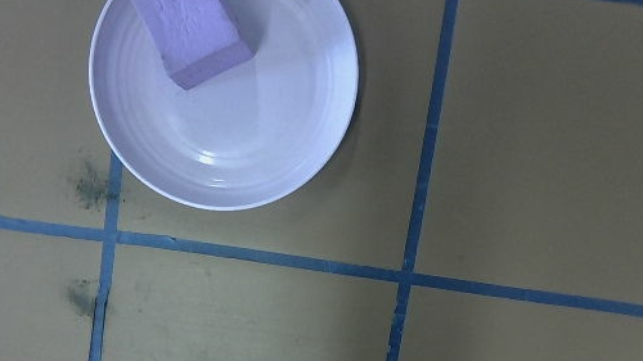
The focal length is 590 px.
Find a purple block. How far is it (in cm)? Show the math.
Position in the image: (179, 4)
Edge pixels: (154, 42), (225, 5)
Size in pixels = √((225 − 154)² + (42 − 5)²) = 80 px
Real size ≈ 5.4 cm
Distance from the camera = focal length × real size ÷ size in pixels = 590 × 5.4 ÷ 80 = 39.8 cm
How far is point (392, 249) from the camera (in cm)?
47.7
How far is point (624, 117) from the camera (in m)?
0.46
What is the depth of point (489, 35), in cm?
45.8
